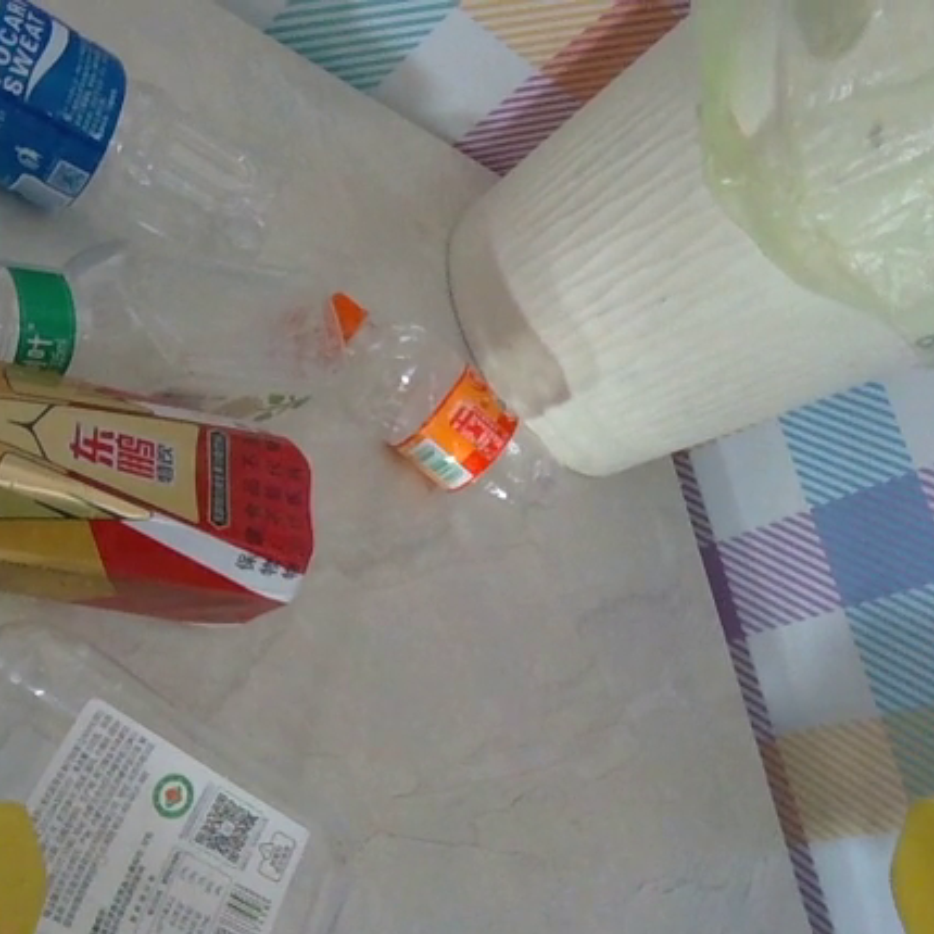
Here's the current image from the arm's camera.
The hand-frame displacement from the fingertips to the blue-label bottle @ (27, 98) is 14.9 centimeters to the left, 7.6 centimeters up and 25.7 centimeters forward.
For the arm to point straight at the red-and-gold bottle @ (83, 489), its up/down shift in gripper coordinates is 2.7 centimeters down.
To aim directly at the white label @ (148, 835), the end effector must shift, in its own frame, down.
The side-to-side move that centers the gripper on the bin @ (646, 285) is 10.1 centimeters to the right.
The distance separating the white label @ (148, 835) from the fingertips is 18.0 centimeters.
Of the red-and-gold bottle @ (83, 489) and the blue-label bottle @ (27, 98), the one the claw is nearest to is the red-and-gold bottle.
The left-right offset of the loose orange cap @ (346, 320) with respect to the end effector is 5.4 centimeters to the left.
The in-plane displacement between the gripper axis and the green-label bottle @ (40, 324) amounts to 13.6 centimeters to the left and 1.0 centimeters up.
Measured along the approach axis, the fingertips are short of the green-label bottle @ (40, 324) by 20.9 centimeters.
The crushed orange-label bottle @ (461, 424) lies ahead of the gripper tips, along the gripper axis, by 34.0 centimeters.
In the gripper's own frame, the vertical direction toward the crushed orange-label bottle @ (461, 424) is down.
